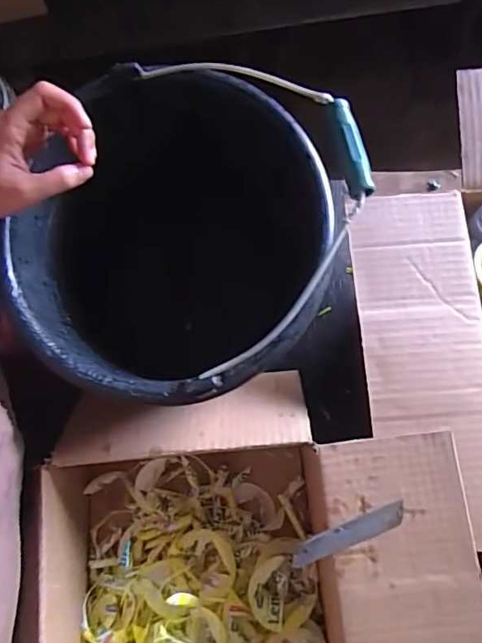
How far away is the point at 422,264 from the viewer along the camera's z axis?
493 mm

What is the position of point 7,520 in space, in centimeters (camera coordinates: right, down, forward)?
(-15.5, 13.2, 35.5)

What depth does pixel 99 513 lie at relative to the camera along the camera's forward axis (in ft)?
1.827

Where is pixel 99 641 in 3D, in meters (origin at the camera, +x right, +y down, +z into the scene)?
(-0.133, 0.302, 0.506)

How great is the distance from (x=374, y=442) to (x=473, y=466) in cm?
8.9

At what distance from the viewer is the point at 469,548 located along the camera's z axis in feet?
1.403

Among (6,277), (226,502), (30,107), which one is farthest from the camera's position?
(226,502)

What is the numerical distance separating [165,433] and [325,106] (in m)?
0.311

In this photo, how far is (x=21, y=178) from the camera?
0.366 meters

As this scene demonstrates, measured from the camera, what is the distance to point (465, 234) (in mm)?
500

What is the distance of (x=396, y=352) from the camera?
47.2 centimetres

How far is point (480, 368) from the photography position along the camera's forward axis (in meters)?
0.468

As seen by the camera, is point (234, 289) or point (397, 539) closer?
point (397, 539)

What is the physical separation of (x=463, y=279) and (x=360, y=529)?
0.247 meters

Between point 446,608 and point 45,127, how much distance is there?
1.610ft

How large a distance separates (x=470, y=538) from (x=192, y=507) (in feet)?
0.883

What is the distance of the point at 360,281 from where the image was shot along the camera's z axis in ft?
1.610

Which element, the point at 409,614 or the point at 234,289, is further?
the point at 234,289

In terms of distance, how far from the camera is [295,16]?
1.303m

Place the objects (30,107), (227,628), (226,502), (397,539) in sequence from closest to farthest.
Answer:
(30,107), (397,539), (227,628), (226,502)

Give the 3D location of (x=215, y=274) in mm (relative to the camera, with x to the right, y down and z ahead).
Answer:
(-30, -57, 620)

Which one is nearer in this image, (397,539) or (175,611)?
(397,539)

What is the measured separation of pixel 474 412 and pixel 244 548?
0.846 feet
